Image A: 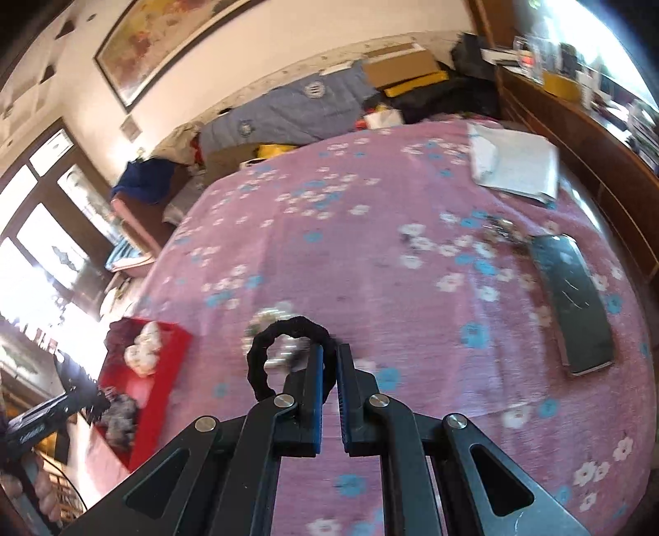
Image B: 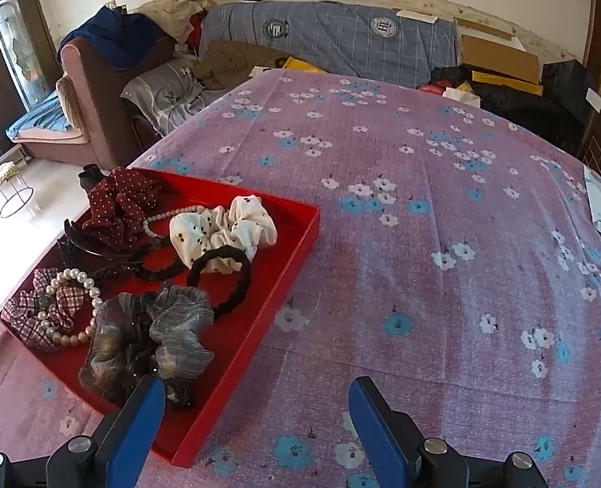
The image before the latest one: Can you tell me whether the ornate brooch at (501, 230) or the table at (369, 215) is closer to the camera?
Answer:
the ornate brooch
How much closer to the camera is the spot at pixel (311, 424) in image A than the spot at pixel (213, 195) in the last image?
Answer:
25.8cm
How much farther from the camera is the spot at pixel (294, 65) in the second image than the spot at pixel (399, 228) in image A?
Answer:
114.6cm
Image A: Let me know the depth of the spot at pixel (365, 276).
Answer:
28.3cm
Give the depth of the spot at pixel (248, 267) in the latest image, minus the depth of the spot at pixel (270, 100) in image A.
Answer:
-108.0cm
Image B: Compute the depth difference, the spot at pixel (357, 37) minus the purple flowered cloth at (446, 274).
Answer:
108.0cm
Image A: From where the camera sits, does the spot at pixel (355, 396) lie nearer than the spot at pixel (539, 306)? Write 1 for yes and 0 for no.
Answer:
1
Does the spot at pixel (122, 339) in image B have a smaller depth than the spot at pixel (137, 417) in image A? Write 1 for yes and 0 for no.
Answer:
1
